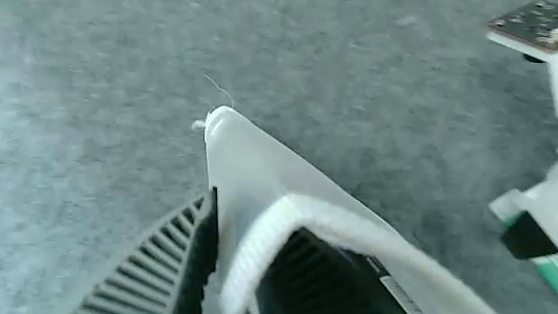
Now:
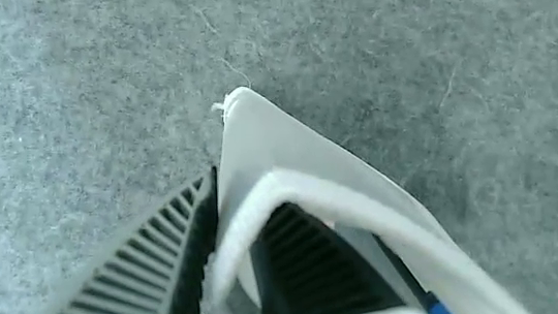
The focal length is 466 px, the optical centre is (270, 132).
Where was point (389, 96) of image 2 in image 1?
[382, 142]
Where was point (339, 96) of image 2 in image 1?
[337, 148]
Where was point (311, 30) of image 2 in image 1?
[303, 98]
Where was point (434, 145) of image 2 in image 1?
[434, 178]
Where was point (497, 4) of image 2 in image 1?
[462, 55]
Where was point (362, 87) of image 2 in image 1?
[356, 137]
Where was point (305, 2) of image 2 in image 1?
[294, 77]
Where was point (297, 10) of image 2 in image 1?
[288, 85]
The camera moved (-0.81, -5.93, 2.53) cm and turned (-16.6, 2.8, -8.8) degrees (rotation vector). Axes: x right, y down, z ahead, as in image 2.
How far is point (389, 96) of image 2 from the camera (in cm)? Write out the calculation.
Same point in image 1: (382, 142)
Lens distortion: small
Without the rotation = (382, 142) rotated by (16.6, -2.8, 8.8) degrees = (369, 21)
Disparity in y = 21 - 96 = -75 px
Pixels from centre = 21 - 132 = -111 px
Depth = (focal length * move down - pixels from centre * move ahead) / disparity = (466 * (-5.93) - (-111) * 2.53) / (-75) = (-2763.38 - (-280.83)) / (-75) = -2482.55 / (-75) = 33.1 cm
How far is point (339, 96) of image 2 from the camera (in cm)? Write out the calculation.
Same point in image 1: (337, 148)
Lens distortion: small
Without the rotation = (337, 148) rotated by (16.6, -2.8, 8.8) degrees = (323, 20)
Disparity in y = 20 - 96 = -76 px
Pixels from centre = 20 - 132 = -112 px
Depth = (focal length * move down - pixels from centre * move ahead) / disparity = (466 * (-5.93) - (-112) * 2.53) / (-76) = (-2763.38 - (-283.36)) / (-76) = -2480.02 / (-76) = 32.6 cm
